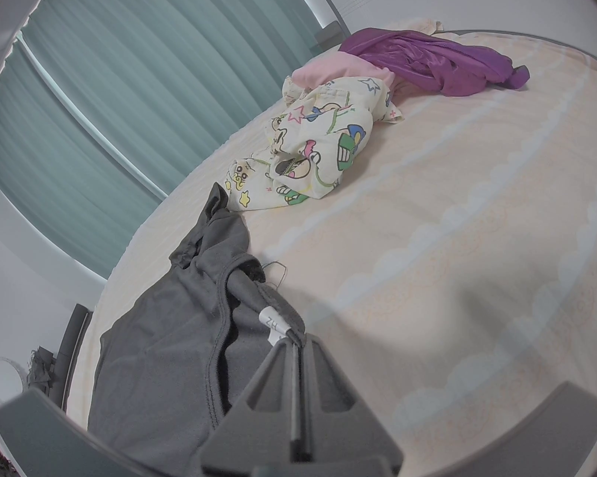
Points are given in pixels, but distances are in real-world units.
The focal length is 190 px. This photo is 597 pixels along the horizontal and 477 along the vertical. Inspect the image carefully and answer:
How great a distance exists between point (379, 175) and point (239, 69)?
1.477m

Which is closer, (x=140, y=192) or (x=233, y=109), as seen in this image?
(x=233, y=109)

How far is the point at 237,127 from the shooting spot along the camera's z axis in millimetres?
1281

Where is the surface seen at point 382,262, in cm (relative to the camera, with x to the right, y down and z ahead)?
(5.5, 1.6, 11.9)

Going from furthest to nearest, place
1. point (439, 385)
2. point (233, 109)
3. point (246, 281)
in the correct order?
point (233, 109) → point (246, 281) → point (439, 385)

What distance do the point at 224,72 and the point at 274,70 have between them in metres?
0.347

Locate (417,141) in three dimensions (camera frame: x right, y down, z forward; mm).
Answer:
(122, -99, 166)

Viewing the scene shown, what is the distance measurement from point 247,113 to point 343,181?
55.90 inches

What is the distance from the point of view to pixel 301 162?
0.643 feet

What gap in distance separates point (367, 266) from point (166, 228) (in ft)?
2.019

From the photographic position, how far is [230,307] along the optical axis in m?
0.137

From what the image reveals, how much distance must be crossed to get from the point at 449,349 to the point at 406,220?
0.087 m

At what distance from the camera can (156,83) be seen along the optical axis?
2.949 ft

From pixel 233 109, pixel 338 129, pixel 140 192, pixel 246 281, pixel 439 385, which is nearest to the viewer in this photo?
pixel 439 385

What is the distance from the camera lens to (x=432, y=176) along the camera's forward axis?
0.134 meters

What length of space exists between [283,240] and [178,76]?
5.095 feet

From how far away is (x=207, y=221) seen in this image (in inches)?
9.52

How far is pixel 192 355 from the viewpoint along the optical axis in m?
0.141

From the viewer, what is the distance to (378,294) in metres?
0.110

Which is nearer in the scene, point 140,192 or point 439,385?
point 439,385

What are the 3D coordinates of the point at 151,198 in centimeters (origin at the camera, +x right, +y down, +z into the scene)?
(-126.7, -34.9, 138.4)

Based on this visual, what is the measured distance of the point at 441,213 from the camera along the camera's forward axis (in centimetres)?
11.4

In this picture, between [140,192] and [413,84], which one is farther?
[140,192]
